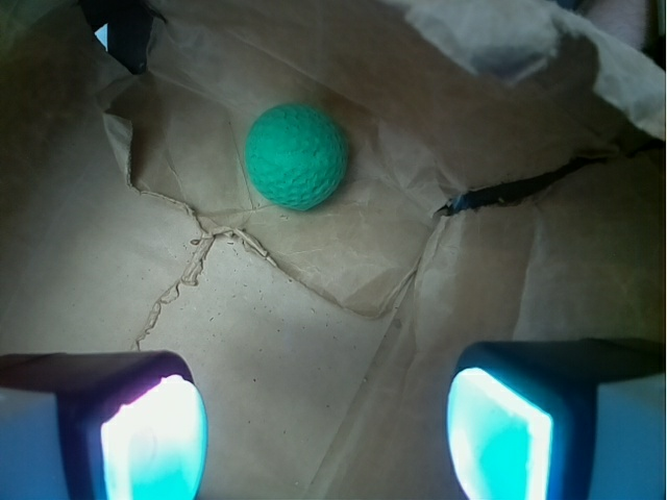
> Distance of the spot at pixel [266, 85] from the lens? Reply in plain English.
The camera is separated from the spot at pixel [266, 85] by 5.7 in.
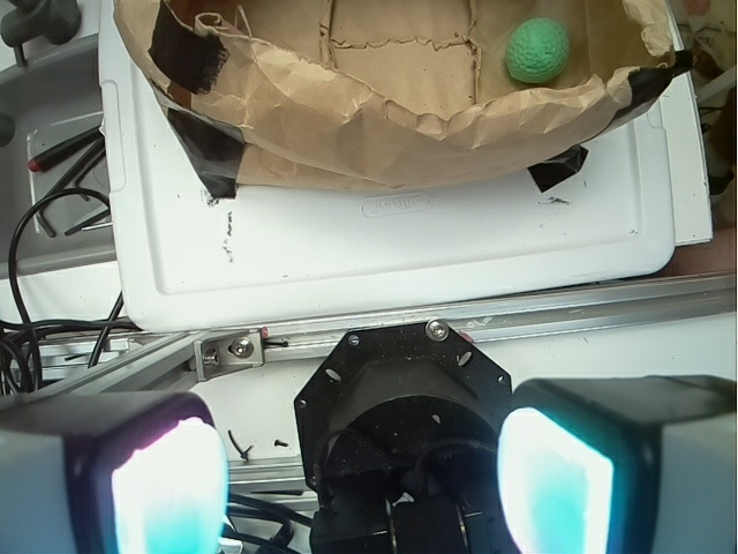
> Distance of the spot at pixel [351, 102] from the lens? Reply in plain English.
The camera is separated from the spot at pixel [351, 102] by 5.9 in.
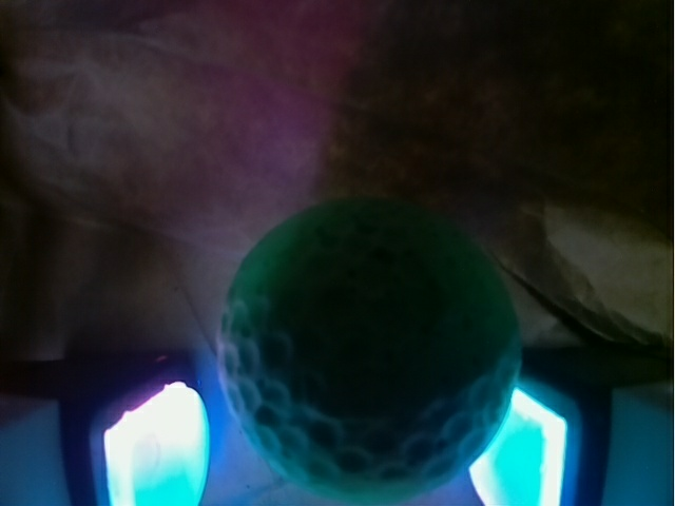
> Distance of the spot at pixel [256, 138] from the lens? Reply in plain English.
The camera is separated from the spot at pixel [256, 138] by 2.7 in.
